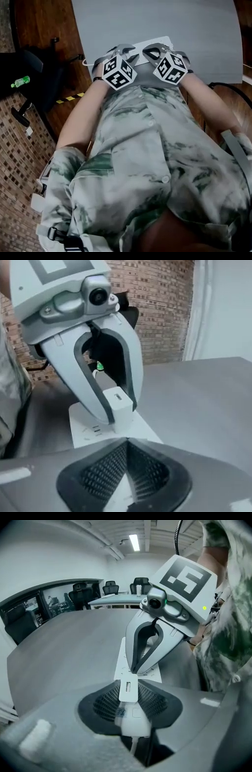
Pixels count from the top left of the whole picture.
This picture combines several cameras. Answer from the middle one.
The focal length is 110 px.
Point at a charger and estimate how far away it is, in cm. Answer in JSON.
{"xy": [117, 399], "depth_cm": 11.4}
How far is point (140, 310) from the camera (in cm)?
125.9
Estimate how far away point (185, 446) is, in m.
0.121
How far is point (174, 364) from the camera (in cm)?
35.6
